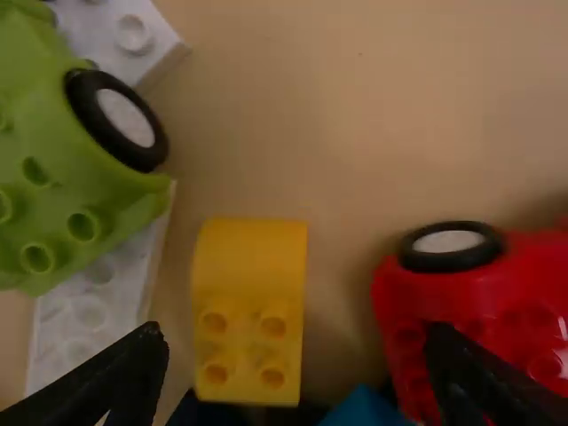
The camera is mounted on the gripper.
* **the green wheeled block at x=80, y=168 offset left or right of the gripper:** Left 4.6 centimeters.
* **tip-to-red wheeled block at x=479, y=311 offset:** Right 4.7 centimeters, up 1.4 centimeters, back 0.3 centimeters.
* **fingers-to-green wheeled block at x=80, y=168 vertical offset, gripper frame:** Up 5.0 centimeters.
